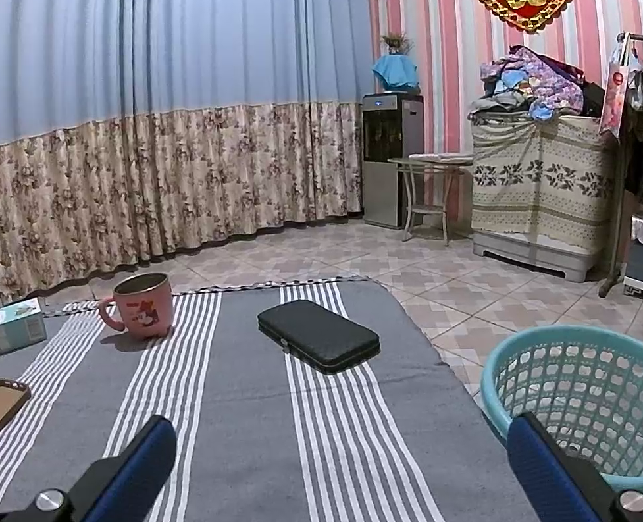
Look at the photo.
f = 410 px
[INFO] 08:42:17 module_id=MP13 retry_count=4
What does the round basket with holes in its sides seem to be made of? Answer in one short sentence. It seems to be made of plastic.
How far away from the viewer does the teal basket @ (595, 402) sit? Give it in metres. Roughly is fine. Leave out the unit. 0.4
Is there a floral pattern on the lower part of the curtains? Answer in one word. Yes
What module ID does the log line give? The module ID is MP13.
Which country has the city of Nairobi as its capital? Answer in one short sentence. Nairobi is the capital of Kenya.
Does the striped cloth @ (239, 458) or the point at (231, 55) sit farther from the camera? point at (231, 55)
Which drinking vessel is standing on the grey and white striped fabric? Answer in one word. Mug
